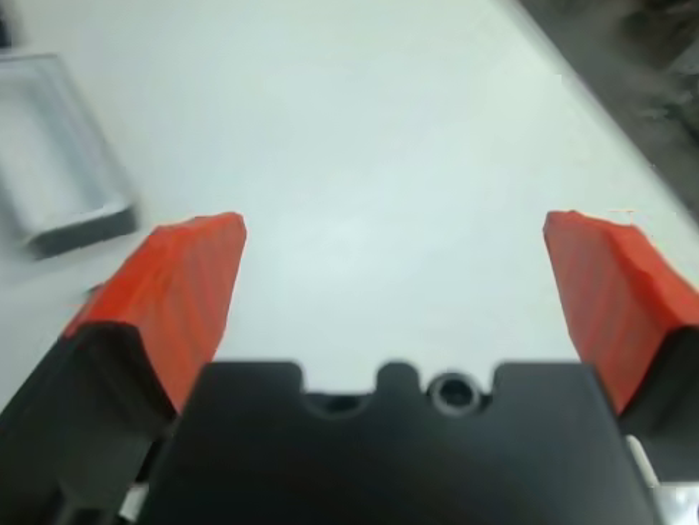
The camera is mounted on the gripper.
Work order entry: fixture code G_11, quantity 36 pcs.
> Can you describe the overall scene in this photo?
A black gripper with two orange-red, ridged fingertips reaches over a mostly bare white surface. A shallow, pale rectangular container with a dark end sits on the left, partly out of frame. Beyond the surface's edge at the upper right is a blurry, dark grey area.
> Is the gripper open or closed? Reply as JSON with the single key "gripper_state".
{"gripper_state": "open"}
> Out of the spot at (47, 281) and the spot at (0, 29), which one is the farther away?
The spot at (0, 29)
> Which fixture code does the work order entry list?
The work order entry lists fixture code G_11.
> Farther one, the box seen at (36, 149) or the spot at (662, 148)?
The spot at (662, 148)
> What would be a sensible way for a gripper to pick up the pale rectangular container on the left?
Grip one of its rims gently
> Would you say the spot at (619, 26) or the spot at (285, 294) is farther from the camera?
The spot at (619, 26)
